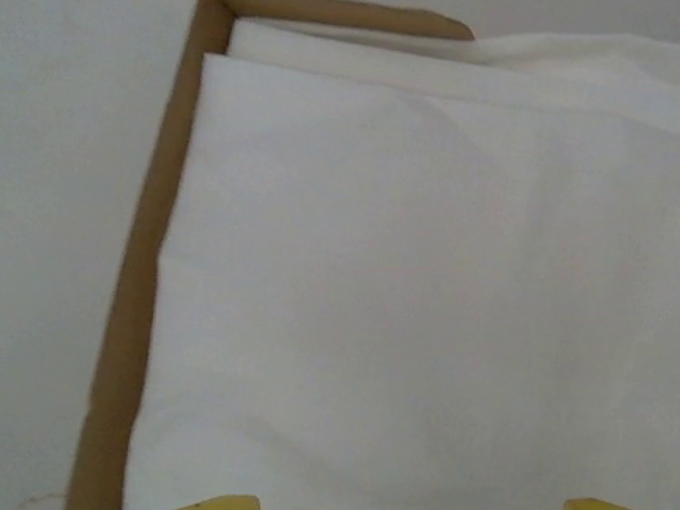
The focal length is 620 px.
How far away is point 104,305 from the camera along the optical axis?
0.213 metres

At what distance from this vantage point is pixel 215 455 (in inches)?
5.76

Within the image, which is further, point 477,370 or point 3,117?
point 3,117

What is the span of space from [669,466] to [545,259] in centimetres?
5.1

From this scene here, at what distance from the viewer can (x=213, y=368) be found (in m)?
0.148

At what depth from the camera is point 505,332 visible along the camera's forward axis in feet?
0.437

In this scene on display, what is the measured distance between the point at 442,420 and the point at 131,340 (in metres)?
0.076

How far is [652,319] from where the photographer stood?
0.126 metres

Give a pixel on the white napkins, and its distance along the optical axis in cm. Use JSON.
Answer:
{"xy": [532, 273], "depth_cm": 13.3}

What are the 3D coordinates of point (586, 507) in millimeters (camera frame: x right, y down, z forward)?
(34, 35, 80)

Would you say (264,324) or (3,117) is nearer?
(264,324)

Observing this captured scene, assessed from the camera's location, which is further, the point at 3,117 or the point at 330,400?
the point at 3,117

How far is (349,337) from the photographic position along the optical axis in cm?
14.1

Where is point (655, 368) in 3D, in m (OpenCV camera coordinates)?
(0.067, 0.024, 0.125)

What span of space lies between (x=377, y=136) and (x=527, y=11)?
3.03 inches

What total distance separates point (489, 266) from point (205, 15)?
0.287 feet

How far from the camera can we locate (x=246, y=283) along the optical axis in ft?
0.485

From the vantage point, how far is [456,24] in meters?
0.139
